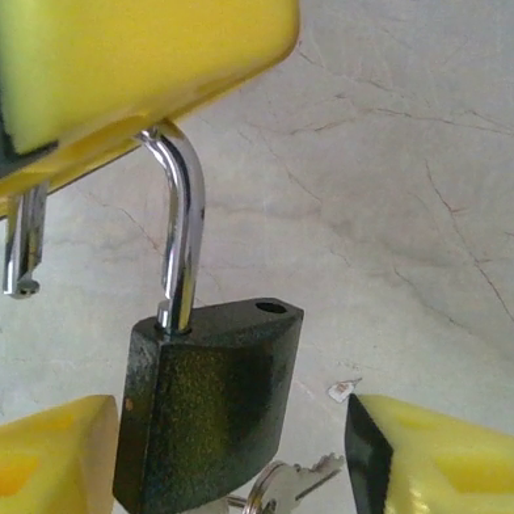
How much up or down, in gripper terms, separates the jaws' aim from the key at (316, 479)? A rough figure will do.
Answer: Offset is 0.03 m down.
How much up or down, in gripper terms, separates the jaws' aim from the black padlock at (206, 403)? A rough figure will do.
Answer: Offset is 0.01 m up.
To center the gripper on the key at (316, 479), go left or right?
Answer: It's right for the key at (316, 479).
What is the projected distance from the fingertips to the key at (316, 479) along the approach direction? A rough figure will do.
Answer: About 0.01 m, forward only.
